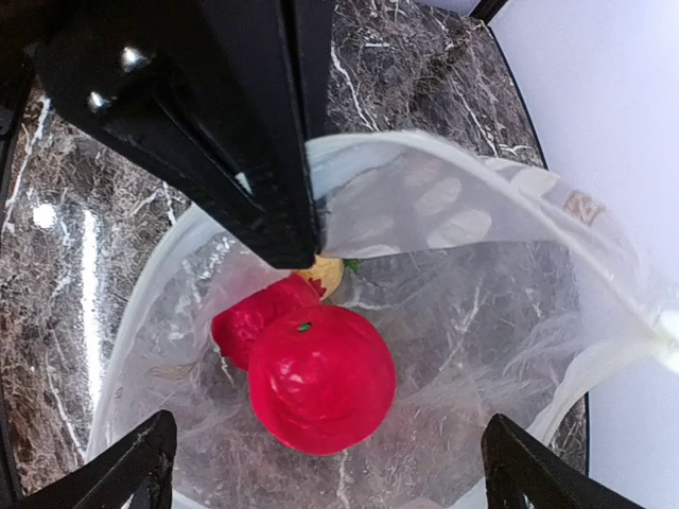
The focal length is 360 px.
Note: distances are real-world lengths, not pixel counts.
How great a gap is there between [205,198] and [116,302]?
0.27 metres

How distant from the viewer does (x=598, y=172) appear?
411mm

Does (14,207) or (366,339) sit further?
(14,207)

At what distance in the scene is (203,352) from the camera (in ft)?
1.00

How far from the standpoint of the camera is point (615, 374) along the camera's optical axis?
15.32 inches

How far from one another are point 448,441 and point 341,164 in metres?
0.37

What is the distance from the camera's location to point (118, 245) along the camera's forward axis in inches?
11.94

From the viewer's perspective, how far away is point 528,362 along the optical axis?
1.284 ft

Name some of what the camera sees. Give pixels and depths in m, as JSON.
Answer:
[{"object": "round red fruit", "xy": [324, 376], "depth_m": 0.146}]

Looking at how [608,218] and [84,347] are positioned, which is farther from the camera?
[608,218]

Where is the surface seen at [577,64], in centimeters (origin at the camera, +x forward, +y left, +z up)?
(41.1, -37.8, 29.1)

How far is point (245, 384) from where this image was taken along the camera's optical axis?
308 mm

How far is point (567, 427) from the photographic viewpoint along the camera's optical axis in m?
0.39

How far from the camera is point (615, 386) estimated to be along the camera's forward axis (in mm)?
387

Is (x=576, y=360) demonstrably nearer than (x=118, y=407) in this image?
No

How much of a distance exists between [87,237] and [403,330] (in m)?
0.33

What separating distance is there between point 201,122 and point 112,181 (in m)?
0.29

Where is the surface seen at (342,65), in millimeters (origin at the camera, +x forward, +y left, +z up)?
(419, -16, 241)
